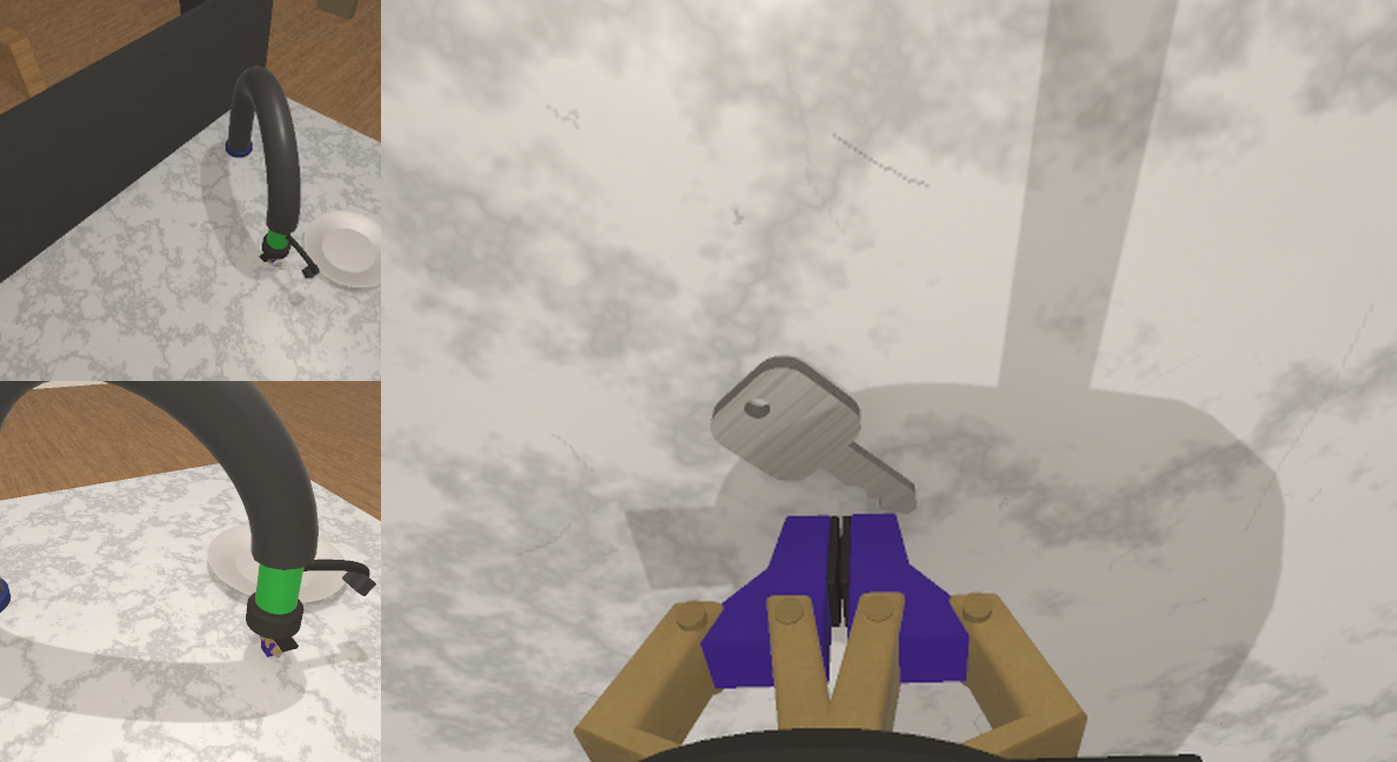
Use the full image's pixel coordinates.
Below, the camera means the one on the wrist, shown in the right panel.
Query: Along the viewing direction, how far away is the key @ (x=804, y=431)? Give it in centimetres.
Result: 11.7 centimetres
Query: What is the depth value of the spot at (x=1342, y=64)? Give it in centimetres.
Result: 9.1 centimetres
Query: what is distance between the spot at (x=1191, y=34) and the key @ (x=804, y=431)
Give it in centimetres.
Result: 7.6 centimetres
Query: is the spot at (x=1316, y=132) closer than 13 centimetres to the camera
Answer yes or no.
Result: yes
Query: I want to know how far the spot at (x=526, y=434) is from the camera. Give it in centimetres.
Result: 11.8 centimetres
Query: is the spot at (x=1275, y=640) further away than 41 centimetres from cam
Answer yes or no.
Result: no
